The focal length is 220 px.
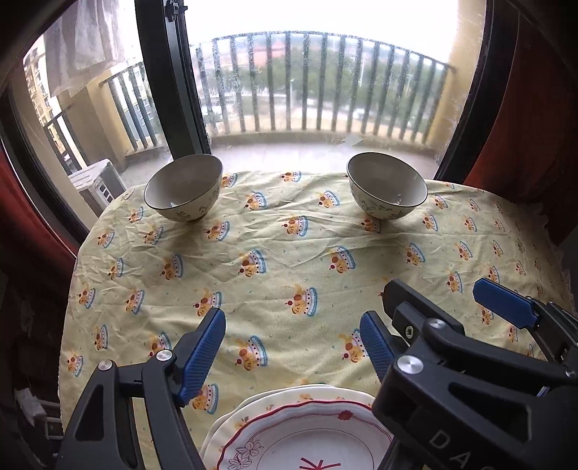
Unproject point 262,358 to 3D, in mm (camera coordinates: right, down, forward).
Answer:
(-31, 113, 221)

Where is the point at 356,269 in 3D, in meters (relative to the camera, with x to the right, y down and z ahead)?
(0.086, 0.021, 0.286)

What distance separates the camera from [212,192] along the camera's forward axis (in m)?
0.281

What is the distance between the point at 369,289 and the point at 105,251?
1.420 feet

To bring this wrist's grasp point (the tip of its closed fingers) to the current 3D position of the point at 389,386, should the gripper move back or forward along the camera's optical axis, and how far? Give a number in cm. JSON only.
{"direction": "back", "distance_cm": 8.2}

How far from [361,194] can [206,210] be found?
8.63 inches

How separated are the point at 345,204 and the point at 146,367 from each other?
1.128 feet

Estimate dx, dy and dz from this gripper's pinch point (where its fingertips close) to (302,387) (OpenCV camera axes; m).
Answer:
(0.010, 0.087, 0.044)

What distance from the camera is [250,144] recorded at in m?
0.550

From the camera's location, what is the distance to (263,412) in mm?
159

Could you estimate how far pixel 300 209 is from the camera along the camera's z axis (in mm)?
340

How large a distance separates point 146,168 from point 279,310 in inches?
83.61

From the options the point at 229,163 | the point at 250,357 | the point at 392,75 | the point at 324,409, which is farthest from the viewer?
the point at 229,163

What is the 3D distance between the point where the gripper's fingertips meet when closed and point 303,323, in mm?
126

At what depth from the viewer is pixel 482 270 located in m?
0.280

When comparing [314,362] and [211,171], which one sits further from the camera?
[211,171]

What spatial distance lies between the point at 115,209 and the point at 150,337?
0.286 meters

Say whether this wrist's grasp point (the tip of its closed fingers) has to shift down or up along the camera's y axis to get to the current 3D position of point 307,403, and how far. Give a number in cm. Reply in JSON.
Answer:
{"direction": "down", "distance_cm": 9.0}

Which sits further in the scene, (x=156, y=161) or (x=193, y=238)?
(x=156, y=161)

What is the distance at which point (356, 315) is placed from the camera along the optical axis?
0.252 m

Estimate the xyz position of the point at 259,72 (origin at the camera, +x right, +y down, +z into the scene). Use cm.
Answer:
(-7.3, -41.4, 38.1)

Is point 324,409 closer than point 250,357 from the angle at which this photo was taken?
Yes

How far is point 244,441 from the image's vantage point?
0.136m

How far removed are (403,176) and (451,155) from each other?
1.294 ft

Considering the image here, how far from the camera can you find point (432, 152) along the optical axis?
523mm

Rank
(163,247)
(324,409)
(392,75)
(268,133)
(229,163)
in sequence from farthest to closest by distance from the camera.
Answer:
1. (229,163)
2. (268,133)
3. (392,75)
4. (163,247)
5. (324,409)

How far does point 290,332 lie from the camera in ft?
0.789
